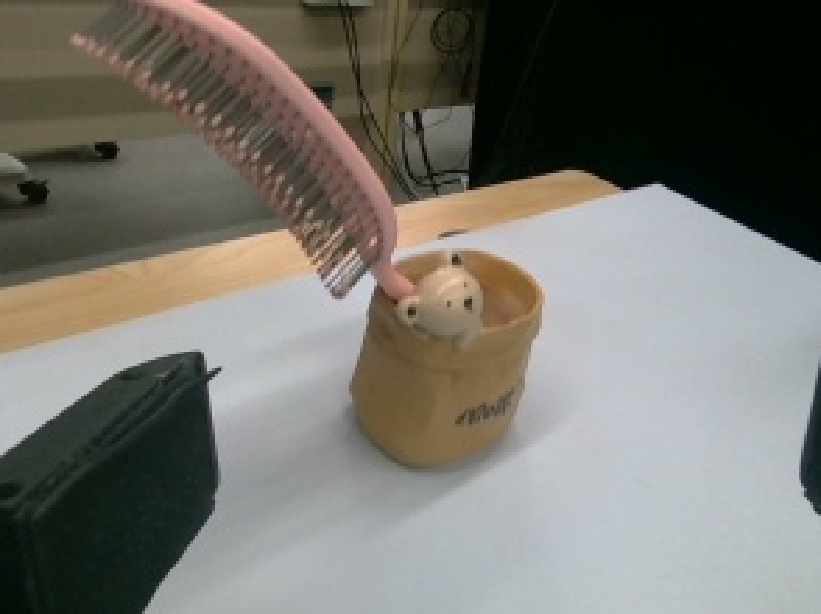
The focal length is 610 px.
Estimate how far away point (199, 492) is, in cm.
8.2
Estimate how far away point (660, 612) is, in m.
0.241
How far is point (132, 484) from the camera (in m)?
0.068
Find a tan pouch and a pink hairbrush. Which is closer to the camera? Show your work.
Tan pouch: pixel (434, 389), depth ≈ 25.5 cm
Pink hairbrush: pixel (180, 48), depth ≈ 17.4 cm
Compare the depths: 17.4 < 25.5
Closer to the camera: pink hairbrush
